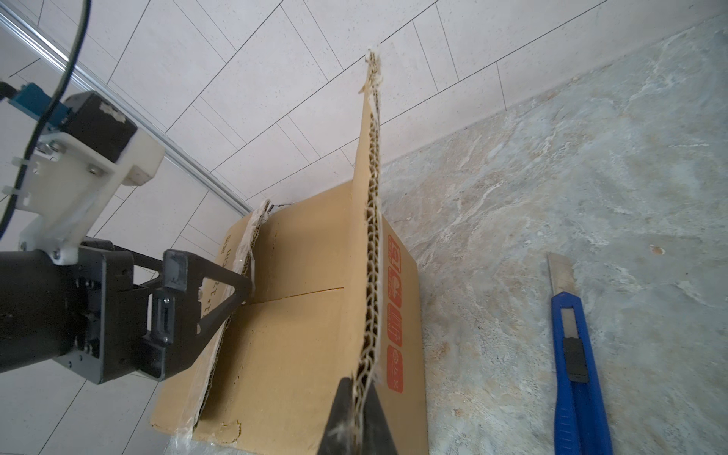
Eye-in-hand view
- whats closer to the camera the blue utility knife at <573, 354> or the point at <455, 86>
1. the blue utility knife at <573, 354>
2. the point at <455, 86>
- 1
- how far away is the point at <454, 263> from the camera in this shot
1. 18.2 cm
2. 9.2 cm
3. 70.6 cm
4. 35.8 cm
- 4
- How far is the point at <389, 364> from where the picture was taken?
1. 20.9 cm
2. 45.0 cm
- 1
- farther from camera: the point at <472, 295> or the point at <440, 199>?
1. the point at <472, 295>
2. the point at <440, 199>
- 2
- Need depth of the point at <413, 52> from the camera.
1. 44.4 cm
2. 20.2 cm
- 1
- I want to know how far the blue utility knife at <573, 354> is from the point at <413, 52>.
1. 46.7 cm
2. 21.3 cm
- 1
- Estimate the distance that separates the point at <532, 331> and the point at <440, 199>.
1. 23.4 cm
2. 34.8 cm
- 1
